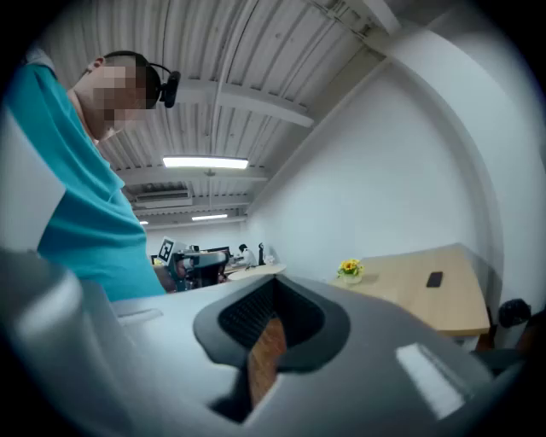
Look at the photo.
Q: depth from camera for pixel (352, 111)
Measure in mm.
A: 1176mm from the camera.
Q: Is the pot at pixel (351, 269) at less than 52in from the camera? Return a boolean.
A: True
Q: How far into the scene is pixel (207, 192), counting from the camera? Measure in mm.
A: I'd estimate 3895mm.
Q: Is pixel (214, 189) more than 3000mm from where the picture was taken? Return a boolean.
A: True
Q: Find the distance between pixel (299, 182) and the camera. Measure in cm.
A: It's 231.5cm away.
